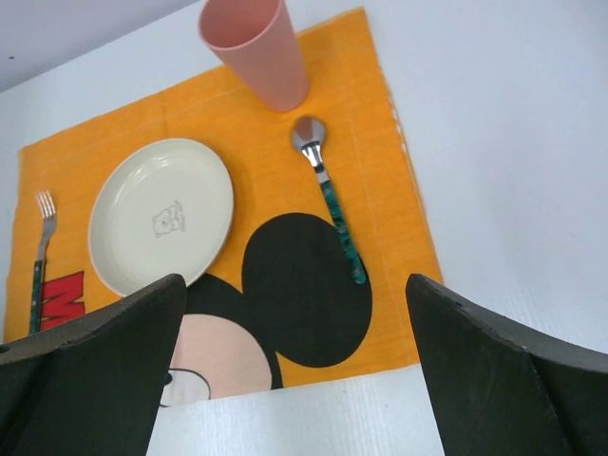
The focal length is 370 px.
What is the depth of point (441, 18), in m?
0.42
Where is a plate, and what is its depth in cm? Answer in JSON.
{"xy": [161, 216], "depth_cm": 45.8}
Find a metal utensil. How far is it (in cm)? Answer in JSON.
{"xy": [309, 130], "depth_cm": 42.5}
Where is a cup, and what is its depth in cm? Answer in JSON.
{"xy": [269, 47], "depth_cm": 34.7}
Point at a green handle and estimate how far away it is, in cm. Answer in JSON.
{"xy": [359, 277], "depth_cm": 36.1}
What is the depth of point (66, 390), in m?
0.07
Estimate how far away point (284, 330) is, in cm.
37.4
